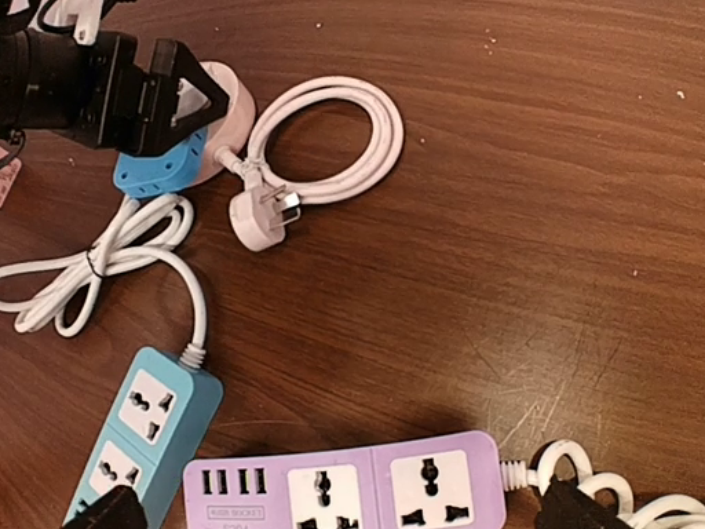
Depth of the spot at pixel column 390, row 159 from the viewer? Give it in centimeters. About 27.9 cm from the camera.
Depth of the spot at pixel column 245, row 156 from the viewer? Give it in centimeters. About 31.8 cm from the camera.
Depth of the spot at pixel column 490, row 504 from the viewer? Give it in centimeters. About 17.6 cm from the camera.
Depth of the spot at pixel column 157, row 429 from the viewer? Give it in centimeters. About 23.5 cm from the camera.
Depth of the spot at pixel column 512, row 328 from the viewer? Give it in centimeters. About 23.0 cm from the camera.
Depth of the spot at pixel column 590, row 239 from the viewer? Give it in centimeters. About 23.4 cm from the camera.
